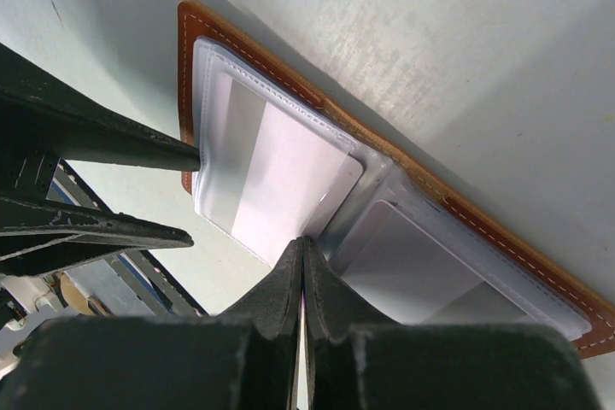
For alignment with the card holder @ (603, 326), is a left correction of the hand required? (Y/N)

N

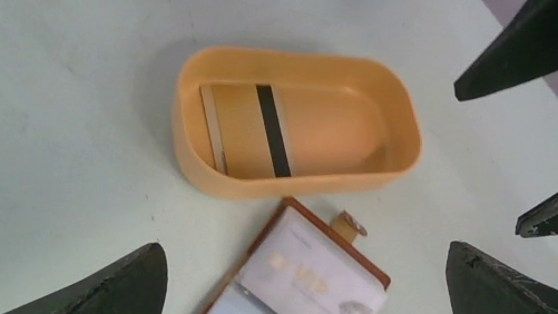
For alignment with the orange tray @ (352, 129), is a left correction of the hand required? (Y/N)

N

